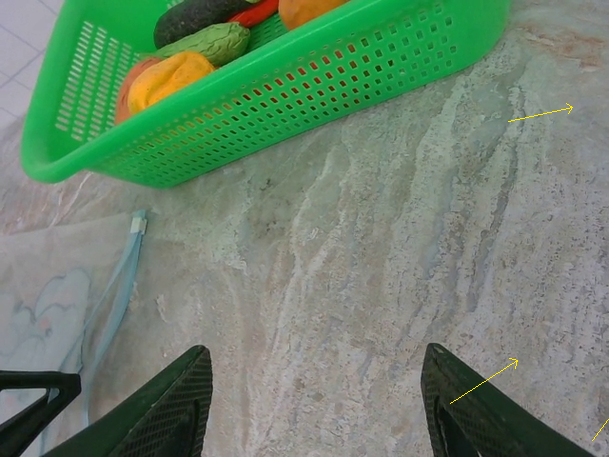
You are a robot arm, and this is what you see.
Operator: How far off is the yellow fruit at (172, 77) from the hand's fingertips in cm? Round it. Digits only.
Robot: 24
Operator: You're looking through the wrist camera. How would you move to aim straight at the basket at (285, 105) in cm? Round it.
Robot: left by 2 / up by 4
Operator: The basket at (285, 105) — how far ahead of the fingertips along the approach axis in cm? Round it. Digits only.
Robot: 17
